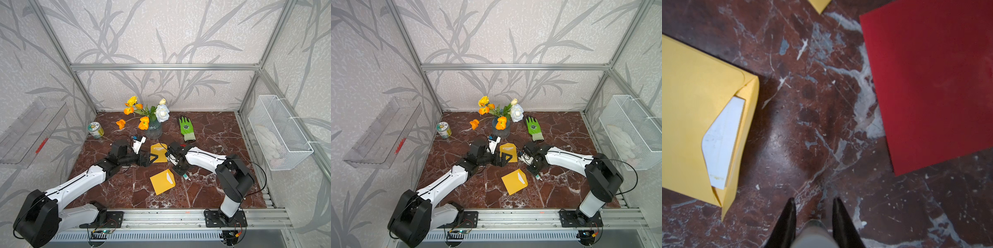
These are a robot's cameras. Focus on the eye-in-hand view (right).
How far away along the pointing direction is the red envelope at 948,79 from the gripper fingertips?
3 cm

Compute the lateral displacement of the red envelope at 948,79 from the center of the fingertips.
9 cm to the right

From the wrist camera view, how far is the white-card yellow envelope at 666,102 from the fingertips?
12 cm

In the picture from the camera on the wrist, what's the up/down difference between the red envelope at 948,79 and the gripper's direction line?
7 cm up

